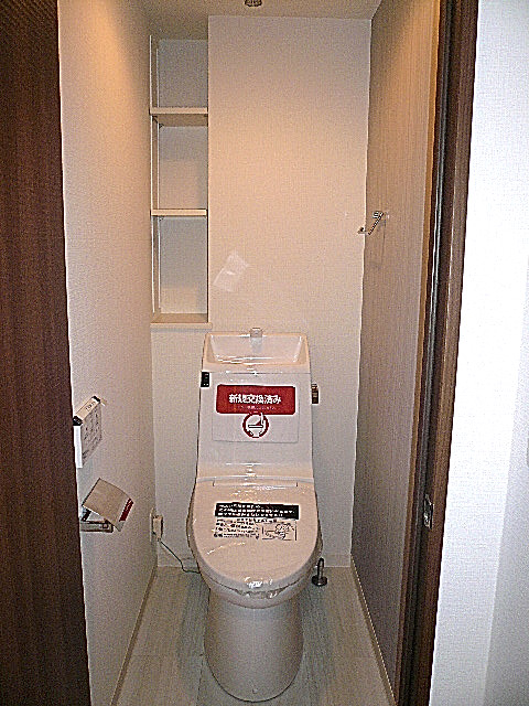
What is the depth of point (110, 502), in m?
1.315
